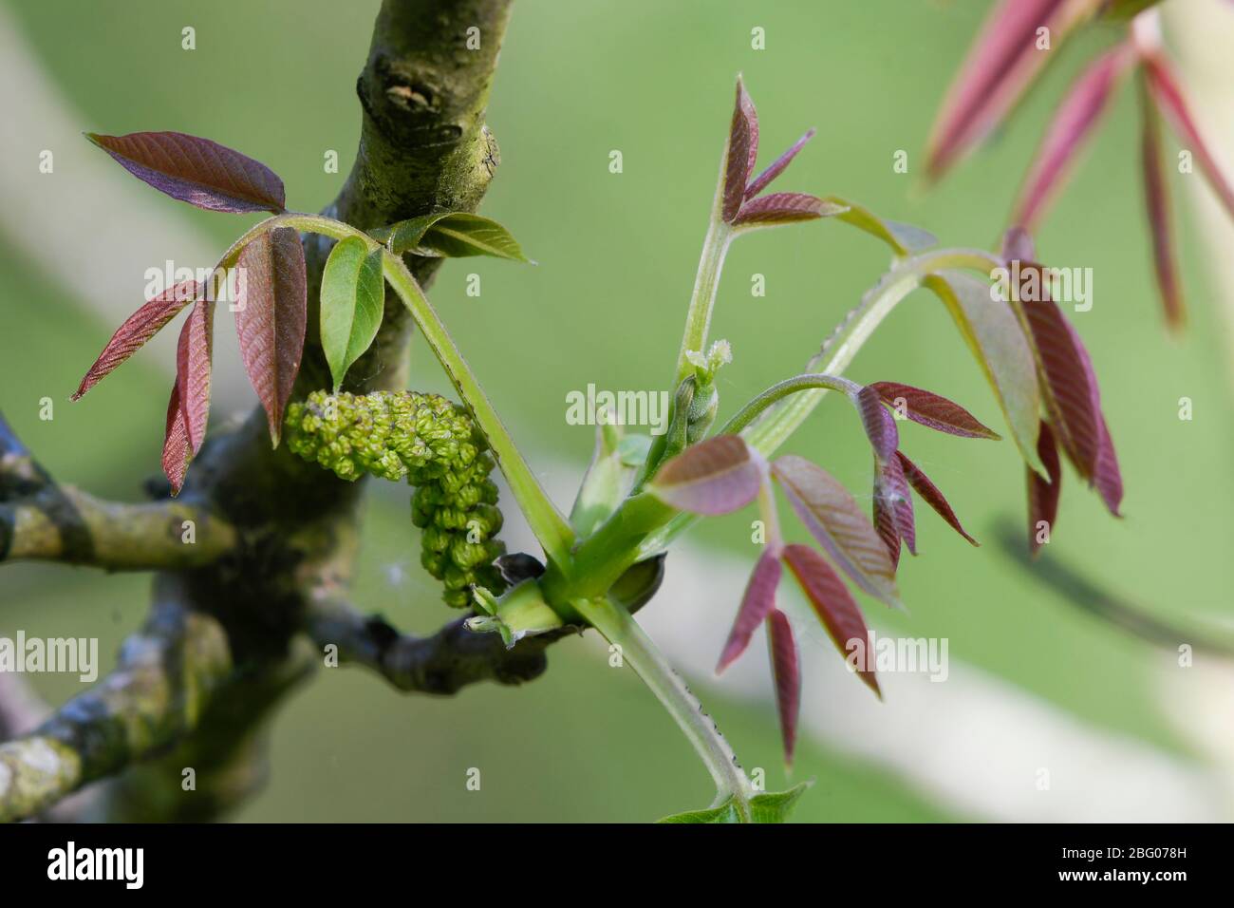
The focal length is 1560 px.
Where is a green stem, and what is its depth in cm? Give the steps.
Location: (838, 361)
Edge pixels: (636, 558), (979, 250)
Size in the image = sqrt((979 - 636)^2 + (558 - 250)^2) = 461 px
Physical size ≈ 7.4 cm
Distance from the camera = focal length * physical size / size in the image = 1560 * 7.4 / 461 = 25.0 cm
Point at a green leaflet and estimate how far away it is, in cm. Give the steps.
Location: (996, 353)
Edge pixels: (957, 272), (1045, 475)
Size in the image = sqrt((1045 - 957)^2 + (475 - 272)^2) = 221 px
Physical size ≈ 3.3 cm
Distance from the camera = focal length * physical size / size in the image = 1560 * 3.3 / 221 = 23.3 cm
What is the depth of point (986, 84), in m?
0.247
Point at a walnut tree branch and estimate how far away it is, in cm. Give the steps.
Location: (427, 653)
Edge pixels: (307, 629), (543, 669)
Size in the image = sqrt((543 - 307)^2 + (669 - 629)^2) = 239 px
Physical size ≈ 4.2 cm
Distance from the camera = focal length * physical size / size in the image = 1560 * 4.2 / 239 = 27.4 cm
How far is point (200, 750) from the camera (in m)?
0.342
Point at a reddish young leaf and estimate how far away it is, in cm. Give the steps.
Location: (1068, 382)
Edge pixels: (1013, 231), (1117, 516)
Size in the image = sqrt((1117 - 1013)^2 + (516 - 231)^2) = 303 px
Physical size ≈ 4.4 cm
Distance from the camera = focal length * physical size / size in the image = 1560 * 4.4 / 303 = 22.7 cm
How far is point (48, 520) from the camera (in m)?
0.271
